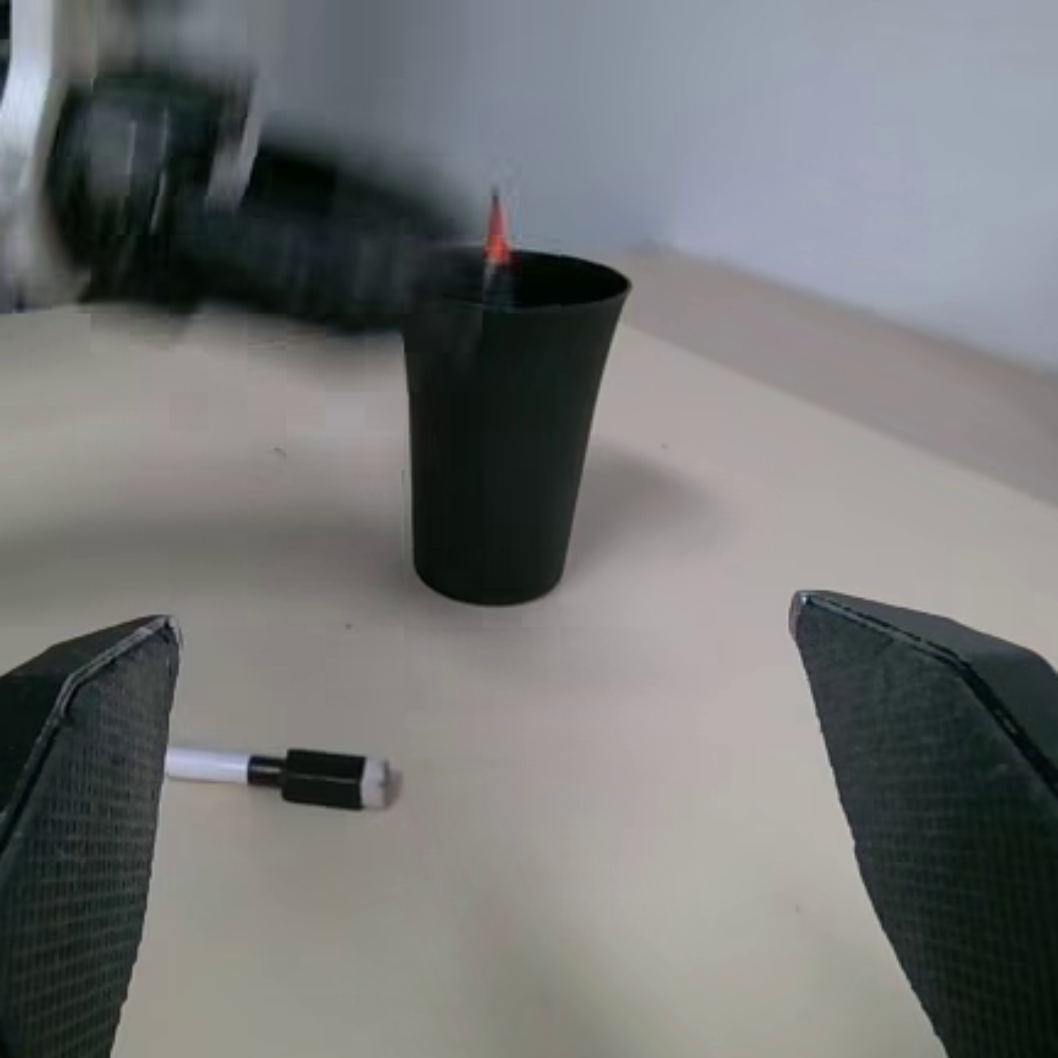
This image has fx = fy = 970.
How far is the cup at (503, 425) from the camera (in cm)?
35.4
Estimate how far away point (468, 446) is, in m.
0.335
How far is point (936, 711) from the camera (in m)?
0.076
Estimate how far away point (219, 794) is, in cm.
27.8
